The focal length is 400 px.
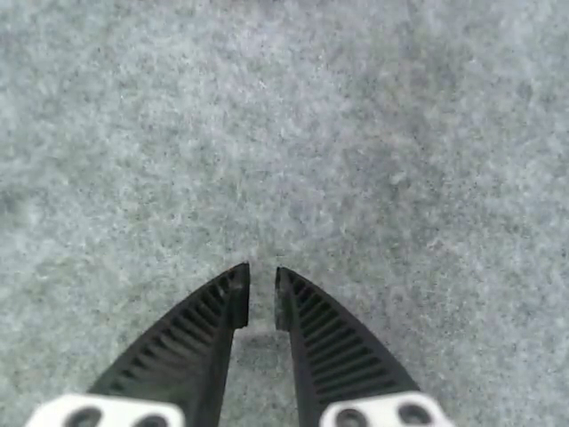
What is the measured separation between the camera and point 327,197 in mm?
142

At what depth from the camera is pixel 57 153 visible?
13.0 cm

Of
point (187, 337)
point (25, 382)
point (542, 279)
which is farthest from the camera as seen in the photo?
point (542, 279)

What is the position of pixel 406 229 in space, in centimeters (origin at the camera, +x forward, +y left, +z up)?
(14.4, -4.1, -0.6)

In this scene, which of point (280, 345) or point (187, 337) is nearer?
point (187, 337)

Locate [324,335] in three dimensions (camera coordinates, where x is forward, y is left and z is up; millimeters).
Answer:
(102, -8, -31)

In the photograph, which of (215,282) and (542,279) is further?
(542,279)

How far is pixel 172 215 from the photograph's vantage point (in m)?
0.133

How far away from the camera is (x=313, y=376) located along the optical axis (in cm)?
8.8

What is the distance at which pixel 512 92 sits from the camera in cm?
16.0

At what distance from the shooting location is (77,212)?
12.9 centimetres

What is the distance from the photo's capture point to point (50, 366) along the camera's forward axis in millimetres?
123

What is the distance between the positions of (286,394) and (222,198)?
6.9 cm

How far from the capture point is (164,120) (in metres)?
0.137

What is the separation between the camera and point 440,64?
0.158 metres

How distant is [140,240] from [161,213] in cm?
1.1

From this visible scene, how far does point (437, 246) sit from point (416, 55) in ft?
0.244

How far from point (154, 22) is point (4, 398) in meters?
0.131

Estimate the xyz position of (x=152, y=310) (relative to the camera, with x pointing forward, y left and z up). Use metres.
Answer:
(0.129, 0.045, -0.031)

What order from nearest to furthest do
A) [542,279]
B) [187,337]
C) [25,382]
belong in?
[187,337], [25,382], [542,279]

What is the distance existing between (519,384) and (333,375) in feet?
0.323

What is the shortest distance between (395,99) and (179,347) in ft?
0.378
